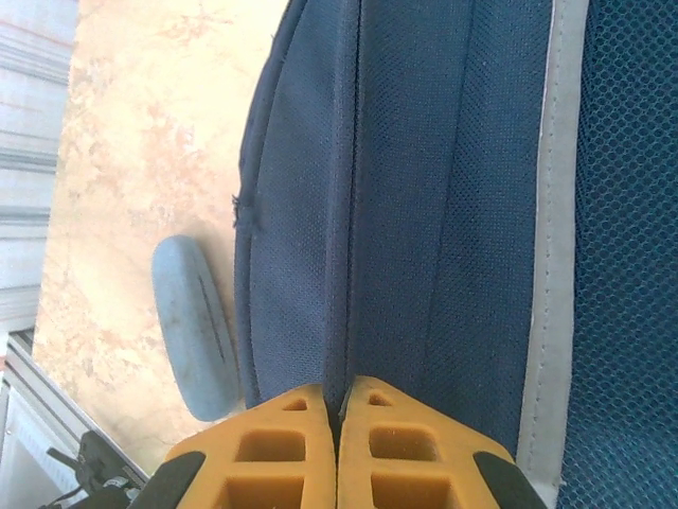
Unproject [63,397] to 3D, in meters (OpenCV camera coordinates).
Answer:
(-0.357, 0.184, 0.525)

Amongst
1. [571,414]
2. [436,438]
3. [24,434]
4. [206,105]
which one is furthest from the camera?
[24,434]

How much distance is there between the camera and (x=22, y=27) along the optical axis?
42.9cm

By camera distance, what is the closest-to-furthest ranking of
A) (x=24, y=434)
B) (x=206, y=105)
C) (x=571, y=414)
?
(x=571, y=414) < (x=206, y=105) < (x=24, y=434)

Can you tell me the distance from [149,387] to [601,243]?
441 mm

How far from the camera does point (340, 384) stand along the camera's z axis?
8.4cm

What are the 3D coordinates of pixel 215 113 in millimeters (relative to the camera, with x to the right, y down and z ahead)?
(-110, -122, 360)

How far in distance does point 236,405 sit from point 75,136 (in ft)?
1.186

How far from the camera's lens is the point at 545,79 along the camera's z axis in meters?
0.124

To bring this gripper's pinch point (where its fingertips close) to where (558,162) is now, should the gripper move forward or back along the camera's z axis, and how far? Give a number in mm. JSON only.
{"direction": "forward", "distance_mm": 28}

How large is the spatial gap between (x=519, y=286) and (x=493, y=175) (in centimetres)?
3.4

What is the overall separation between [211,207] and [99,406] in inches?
11.87

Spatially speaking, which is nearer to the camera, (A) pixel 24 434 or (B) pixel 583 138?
(B) pixel 583 138

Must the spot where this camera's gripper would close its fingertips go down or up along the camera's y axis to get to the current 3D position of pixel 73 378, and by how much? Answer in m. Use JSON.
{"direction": "down", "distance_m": 0.119}

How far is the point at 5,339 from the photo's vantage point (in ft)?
1.807

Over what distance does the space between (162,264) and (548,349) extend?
32.6cm

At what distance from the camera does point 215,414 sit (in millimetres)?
336

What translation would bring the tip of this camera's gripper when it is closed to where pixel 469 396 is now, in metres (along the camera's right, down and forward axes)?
(0.035, 0.004, 0.022)

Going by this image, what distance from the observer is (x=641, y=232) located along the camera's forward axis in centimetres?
11.8

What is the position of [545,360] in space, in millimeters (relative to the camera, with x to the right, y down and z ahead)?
(57, 30, 116)

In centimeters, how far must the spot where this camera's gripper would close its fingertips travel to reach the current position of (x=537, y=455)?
6.1

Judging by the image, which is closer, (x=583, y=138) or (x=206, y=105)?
(x=583, y=138)

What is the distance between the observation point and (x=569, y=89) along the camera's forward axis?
122mm

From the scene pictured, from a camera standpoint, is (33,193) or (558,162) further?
(33,193)

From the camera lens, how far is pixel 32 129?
47.1cm

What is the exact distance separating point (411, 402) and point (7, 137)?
1.843 feet

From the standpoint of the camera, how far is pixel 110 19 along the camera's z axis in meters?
0.423
